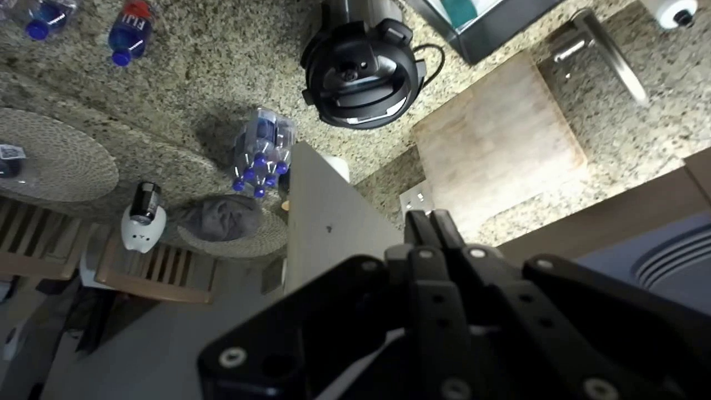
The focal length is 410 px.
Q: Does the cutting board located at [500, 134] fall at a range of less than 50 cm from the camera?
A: Nope
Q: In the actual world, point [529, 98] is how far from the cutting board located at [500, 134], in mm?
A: 104
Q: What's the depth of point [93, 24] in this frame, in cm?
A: 88.8
